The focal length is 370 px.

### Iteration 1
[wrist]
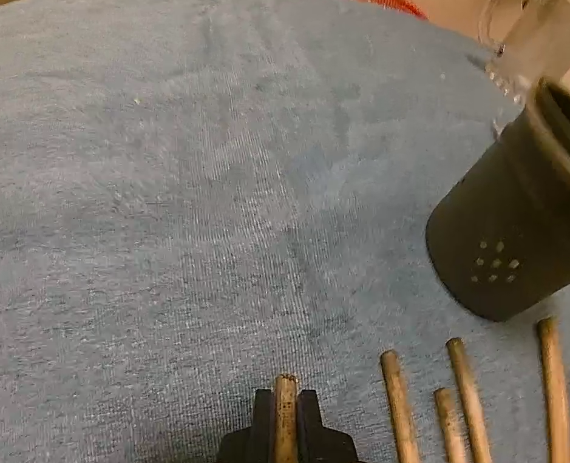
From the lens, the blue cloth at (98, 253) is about 12.8cm away.
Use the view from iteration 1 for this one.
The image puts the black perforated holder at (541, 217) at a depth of 10.5cm.

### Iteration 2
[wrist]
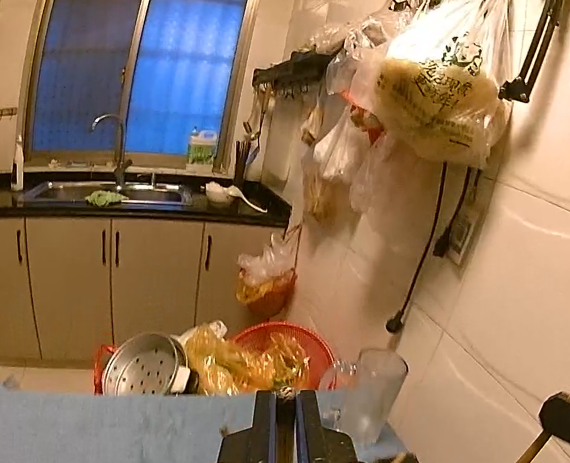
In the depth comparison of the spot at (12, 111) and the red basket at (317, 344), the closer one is the red basket at (317, 344).
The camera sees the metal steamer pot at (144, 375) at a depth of 84.7cm.

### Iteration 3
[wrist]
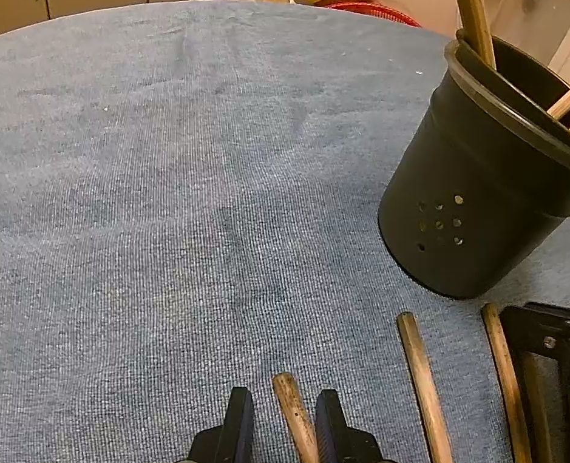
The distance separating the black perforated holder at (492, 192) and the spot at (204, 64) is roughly 21.8cm.

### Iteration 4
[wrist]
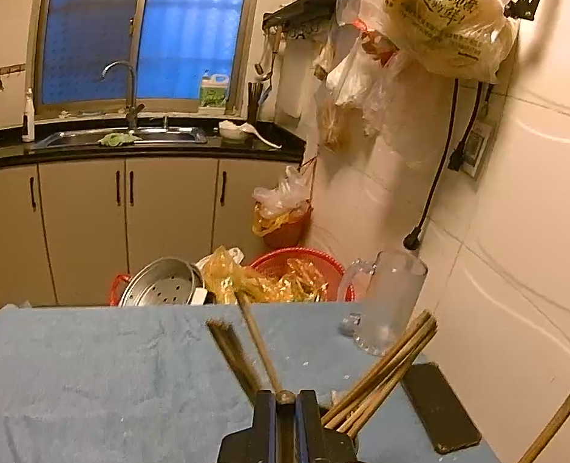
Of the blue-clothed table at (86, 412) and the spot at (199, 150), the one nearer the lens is the blue-clothed table at (86, 412).
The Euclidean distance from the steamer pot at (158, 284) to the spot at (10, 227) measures 89.0cm.
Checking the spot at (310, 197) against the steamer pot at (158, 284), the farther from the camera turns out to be the spot at (310, 197).
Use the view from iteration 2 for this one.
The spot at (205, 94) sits 191.1cm from the camera.
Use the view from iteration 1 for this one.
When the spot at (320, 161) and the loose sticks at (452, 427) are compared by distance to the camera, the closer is the loose sticks at (452, 427).

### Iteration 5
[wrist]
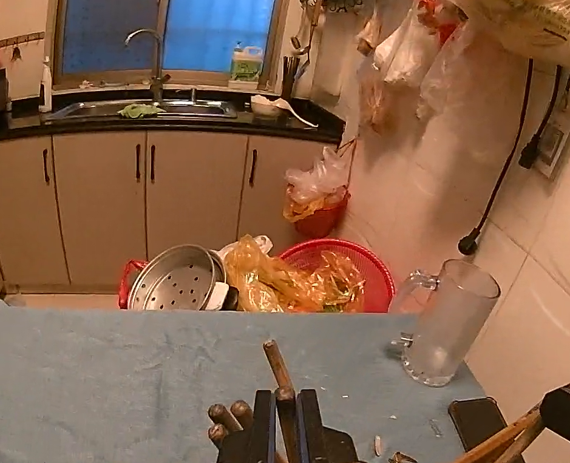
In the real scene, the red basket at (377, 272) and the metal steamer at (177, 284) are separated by 47.0cm, point to point.
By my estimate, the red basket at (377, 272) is 86.7cm from the camera.
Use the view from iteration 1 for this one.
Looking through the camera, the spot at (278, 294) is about 13.7cm away.
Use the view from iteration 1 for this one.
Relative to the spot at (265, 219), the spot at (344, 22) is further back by 14.3cm.
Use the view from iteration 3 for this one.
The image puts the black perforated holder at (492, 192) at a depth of 11.4cm.
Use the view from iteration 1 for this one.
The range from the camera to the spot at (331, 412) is 11.7cm.
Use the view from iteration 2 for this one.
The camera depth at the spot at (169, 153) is 192.6cm.
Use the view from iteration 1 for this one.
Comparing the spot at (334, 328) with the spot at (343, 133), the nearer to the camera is the spot at (334, 328).
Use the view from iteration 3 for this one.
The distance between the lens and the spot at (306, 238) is 16.6cm.
